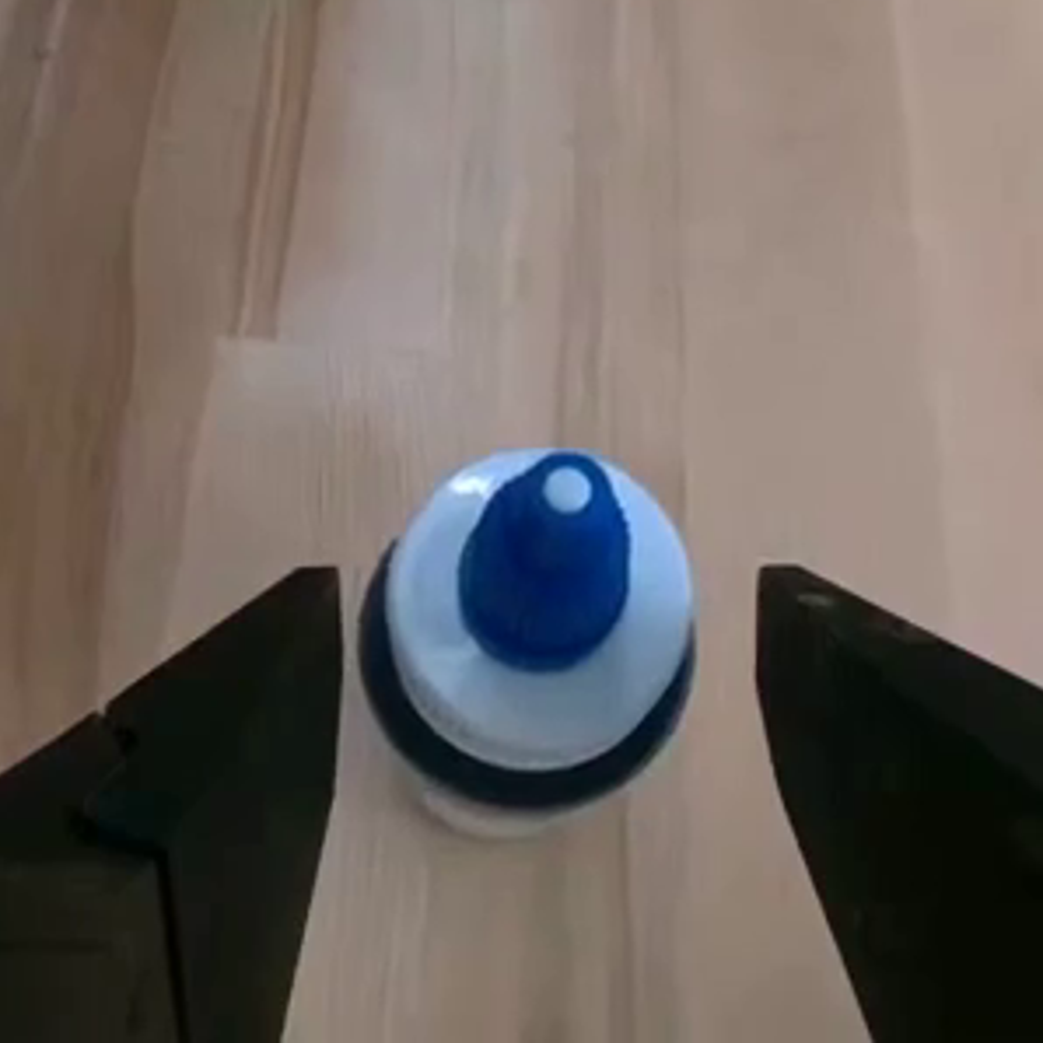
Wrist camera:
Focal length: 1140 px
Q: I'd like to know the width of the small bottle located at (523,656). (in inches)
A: 1.3
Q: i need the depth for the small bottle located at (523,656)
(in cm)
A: 9.4
